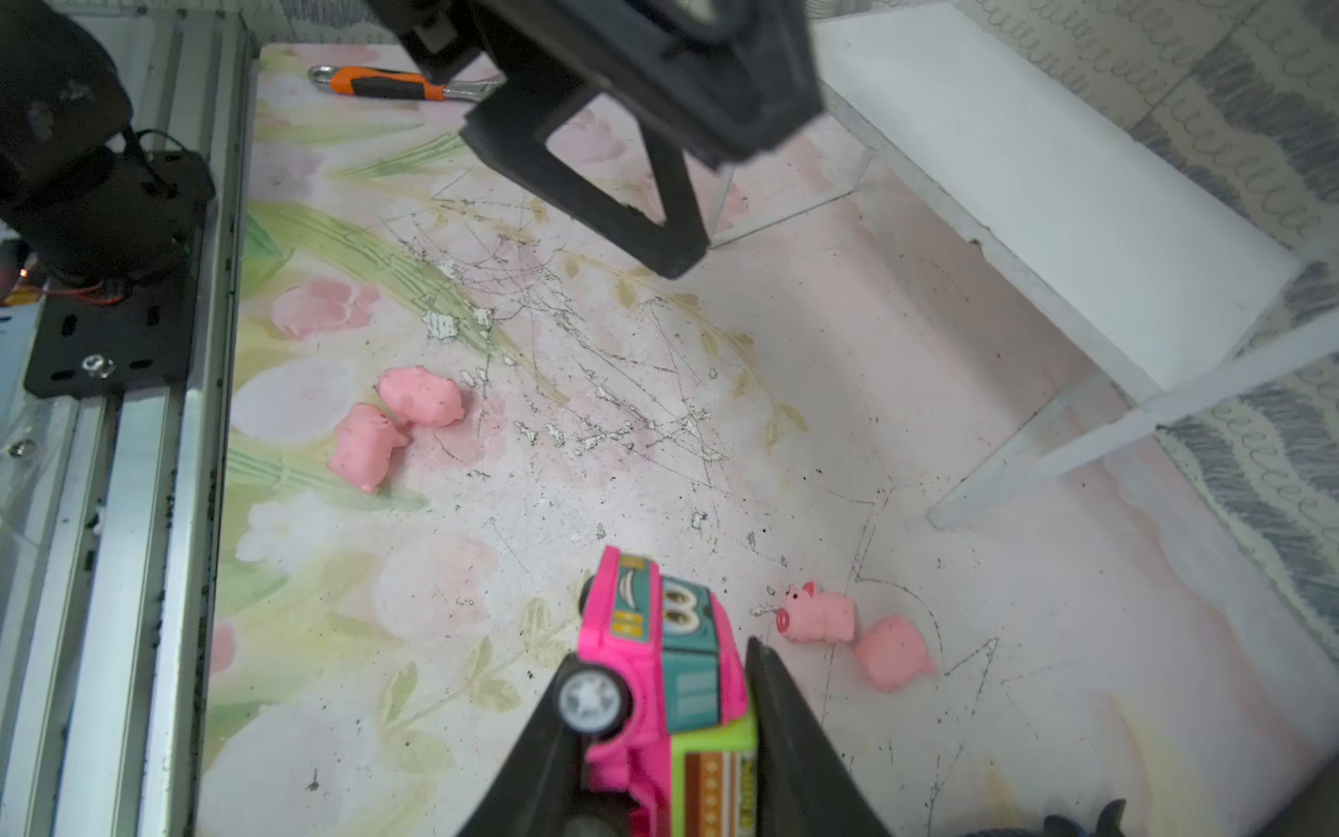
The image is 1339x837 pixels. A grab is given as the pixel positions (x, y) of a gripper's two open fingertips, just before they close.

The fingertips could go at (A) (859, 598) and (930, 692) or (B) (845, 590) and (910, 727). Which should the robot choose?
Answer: A

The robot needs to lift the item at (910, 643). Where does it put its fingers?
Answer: [[878, 607], [891, 705]]

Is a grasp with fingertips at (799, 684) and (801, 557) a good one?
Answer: Yes

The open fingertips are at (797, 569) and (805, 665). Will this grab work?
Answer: Yes

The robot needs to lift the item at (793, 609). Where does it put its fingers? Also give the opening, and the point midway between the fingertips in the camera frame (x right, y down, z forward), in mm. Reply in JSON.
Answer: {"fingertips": [[805, 571], [809, 665]], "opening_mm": 50, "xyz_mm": [89, 119, 288]}

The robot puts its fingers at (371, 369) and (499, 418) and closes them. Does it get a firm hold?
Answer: Yes

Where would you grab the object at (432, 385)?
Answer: [[366, 395], [487, 414]]

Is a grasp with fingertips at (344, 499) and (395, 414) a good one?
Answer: No

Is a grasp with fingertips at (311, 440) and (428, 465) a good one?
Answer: Yes

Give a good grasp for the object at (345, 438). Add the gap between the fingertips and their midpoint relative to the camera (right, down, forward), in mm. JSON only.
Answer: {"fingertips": [[329, 442], [411, 466]], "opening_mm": 51, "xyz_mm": [-179, 25, 286]}

